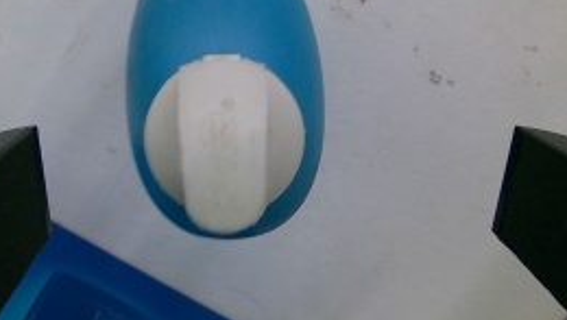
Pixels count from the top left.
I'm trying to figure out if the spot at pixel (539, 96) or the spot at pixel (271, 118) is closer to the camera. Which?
the spot at pixel (271, 118)
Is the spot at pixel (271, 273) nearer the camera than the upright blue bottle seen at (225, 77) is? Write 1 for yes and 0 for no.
0
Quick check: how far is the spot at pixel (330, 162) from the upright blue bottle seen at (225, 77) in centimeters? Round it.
21 centimeters
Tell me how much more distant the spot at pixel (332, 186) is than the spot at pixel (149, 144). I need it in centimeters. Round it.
21 centimeters
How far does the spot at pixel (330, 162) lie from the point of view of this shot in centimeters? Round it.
30 centimeters
